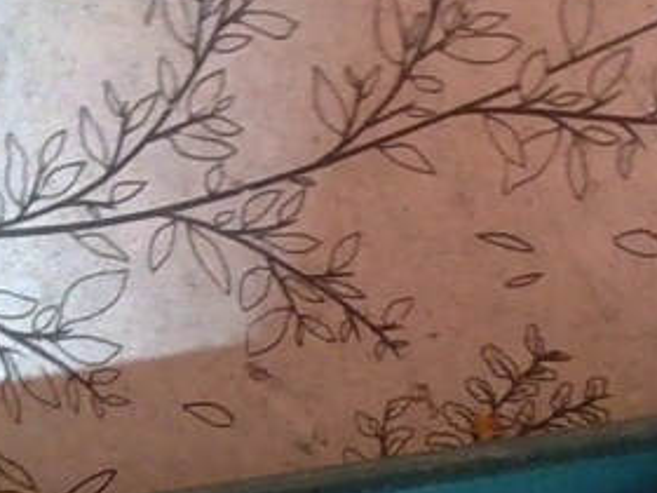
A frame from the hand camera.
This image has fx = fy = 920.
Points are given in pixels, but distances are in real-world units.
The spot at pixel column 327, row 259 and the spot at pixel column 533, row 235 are 0.021 m apart.
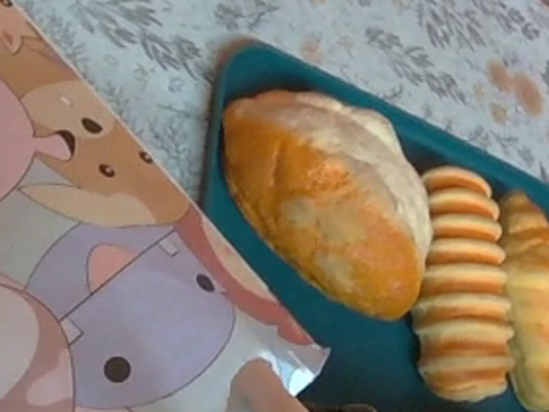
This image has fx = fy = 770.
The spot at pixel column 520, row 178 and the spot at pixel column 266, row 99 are 0.268 m apart.
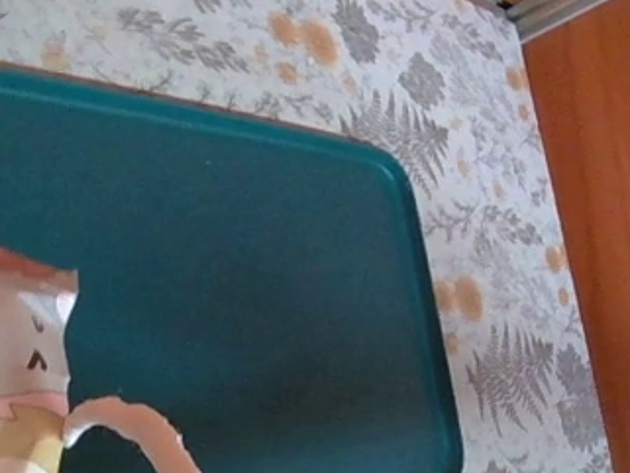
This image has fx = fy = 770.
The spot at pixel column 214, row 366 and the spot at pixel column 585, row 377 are 0.483 m apart.
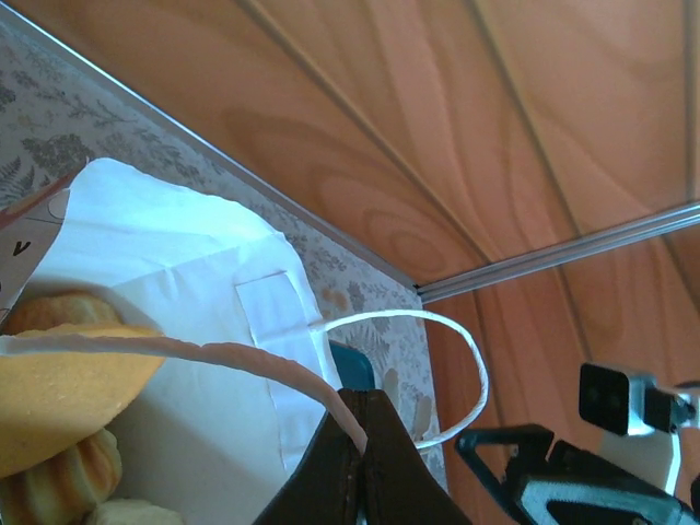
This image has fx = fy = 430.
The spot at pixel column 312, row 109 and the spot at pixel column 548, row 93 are 0.336 m apart.
